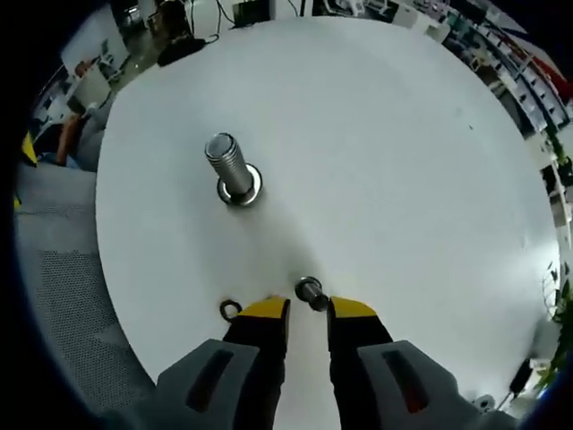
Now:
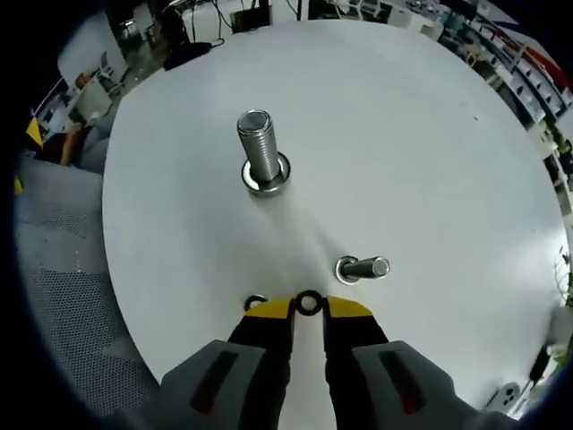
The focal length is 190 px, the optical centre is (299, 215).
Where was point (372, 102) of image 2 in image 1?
[359, 108]
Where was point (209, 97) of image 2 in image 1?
[197, 99]
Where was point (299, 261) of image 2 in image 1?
[269, 270]
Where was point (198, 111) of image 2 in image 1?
[185, 115]
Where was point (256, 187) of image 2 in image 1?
[229, 200]
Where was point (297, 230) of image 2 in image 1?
[269, 241]
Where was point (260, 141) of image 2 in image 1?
[228, 163]
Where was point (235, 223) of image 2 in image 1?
[213, 231]
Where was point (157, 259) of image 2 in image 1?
[145, 260]
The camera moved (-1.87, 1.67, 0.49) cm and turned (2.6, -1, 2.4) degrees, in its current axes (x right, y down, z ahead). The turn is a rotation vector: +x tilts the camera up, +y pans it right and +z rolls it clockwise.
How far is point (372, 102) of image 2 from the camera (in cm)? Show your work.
Same point in image 1: (359, 108)
Lens distortion: too large to triangulate
Depth by eye ≈ 18.7 cm
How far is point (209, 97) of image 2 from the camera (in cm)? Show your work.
Same point in image 1: (197, 99)
Lens distortion: too large to triangulate
Depth by eye ≈ 19.0 cm
